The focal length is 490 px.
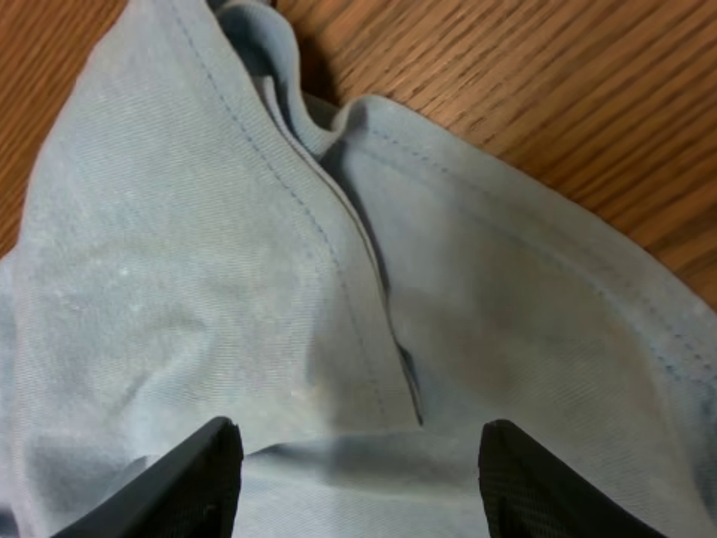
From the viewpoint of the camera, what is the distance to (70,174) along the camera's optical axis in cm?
12.6

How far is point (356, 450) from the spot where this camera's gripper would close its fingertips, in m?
0.05

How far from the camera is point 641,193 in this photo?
11.0 centimetres

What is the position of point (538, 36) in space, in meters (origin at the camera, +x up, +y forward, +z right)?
(0.053, 0.110, 0.041)

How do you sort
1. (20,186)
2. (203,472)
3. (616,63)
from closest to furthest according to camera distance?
(203,472) → (616,63) → (20,186)

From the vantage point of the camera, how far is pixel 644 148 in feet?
0.35

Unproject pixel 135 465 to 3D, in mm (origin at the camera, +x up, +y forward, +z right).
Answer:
(-60, 148, -69)

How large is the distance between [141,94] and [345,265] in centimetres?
6.4

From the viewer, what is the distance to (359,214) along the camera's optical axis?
0.420 ft

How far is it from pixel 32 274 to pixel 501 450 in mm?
128

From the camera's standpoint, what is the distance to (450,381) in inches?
4.80

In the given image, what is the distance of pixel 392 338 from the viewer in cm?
12.2

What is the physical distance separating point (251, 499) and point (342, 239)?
98 millimetres

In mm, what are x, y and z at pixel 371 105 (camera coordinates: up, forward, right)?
(42, 123, 3)

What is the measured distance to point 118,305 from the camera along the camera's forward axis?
131 mm

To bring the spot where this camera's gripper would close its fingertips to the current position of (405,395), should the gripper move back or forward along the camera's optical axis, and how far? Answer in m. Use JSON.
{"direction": "forward", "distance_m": 0.031}

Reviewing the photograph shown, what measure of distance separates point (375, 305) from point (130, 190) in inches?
2.70

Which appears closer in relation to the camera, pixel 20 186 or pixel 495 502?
pixel 495 502

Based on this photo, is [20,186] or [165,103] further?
[20,186]

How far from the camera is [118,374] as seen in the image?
0.438 ft

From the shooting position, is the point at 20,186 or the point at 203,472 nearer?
the point at 203,472

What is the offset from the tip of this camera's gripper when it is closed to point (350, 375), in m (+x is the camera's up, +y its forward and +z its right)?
(0.007, 0.030, -0.002)

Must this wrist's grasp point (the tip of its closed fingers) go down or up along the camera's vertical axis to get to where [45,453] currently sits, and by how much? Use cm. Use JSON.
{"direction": "down", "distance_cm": 1.9}

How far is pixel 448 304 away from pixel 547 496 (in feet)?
0.20

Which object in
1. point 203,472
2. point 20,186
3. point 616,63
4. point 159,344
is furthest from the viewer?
point 20,186

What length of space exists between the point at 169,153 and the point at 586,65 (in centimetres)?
9.9

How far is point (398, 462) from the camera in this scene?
140 mm
